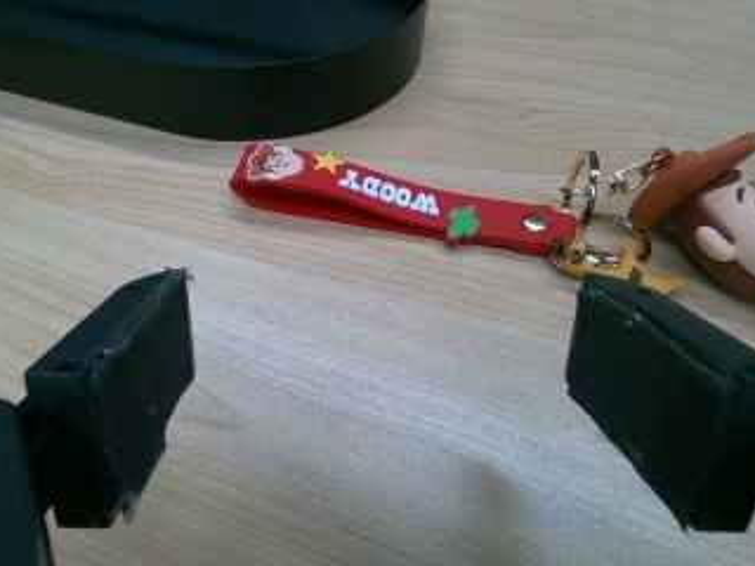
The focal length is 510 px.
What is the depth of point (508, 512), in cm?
11.2
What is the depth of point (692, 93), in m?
0.215
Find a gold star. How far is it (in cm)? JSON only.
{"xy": [326, 161], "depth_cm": 16.4}
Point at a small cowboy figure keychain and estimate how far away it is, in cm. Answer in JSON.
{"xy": [742, 237], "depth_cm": 13.7}
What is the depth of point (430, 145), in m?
0.192
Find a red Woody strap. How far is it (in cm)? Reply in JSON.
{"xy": [293, 182], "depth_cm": 15.8}
